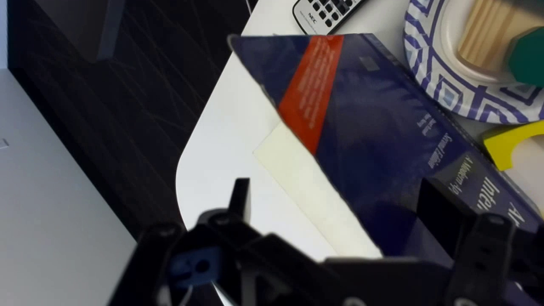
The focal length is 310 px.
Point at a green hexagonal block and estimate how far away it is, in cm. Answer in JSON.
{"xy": [525, 60], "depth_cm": 21.2}
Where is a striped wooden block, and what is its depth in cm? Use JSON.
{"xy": [501, 18], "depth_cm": 24.8}
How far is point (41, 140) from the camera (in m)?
2.277
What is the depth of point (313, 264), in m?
0.086
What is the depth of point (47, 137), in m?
2.323
